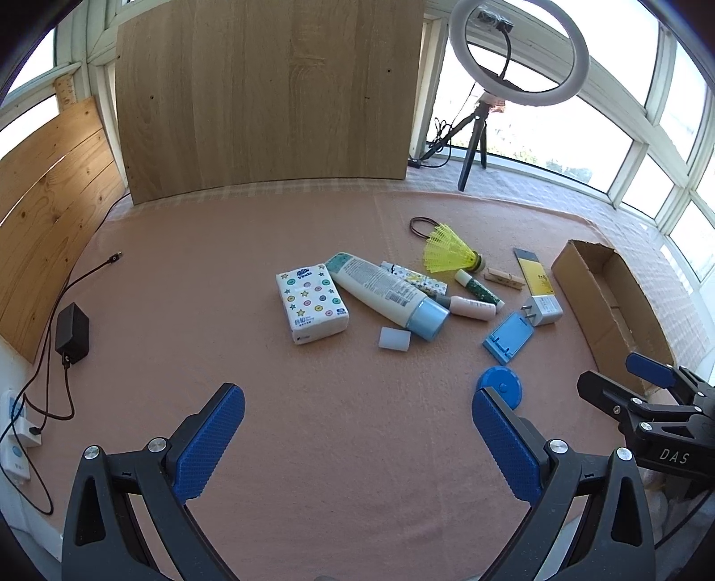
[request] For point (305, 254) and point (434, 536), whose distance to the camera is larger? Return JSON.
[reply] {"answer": "point (305, 254)"}
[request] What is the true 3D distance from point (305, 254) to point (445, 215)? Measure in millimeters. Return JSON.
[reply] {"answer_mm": 236}
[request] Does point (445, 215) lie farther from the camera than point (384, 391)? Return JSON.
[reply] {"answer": true}
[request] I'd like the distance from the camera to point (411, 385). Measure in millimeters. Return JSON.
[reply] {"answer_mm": 245}
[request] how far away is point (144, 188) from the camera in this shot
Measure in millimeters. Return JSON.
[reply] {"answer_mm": 378}
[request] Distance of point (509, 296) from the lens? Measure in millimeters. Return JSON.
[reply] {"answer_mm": 322}
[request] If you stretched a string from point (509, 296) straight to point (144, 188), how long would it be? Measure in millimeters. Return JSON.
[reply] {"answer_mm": 656}
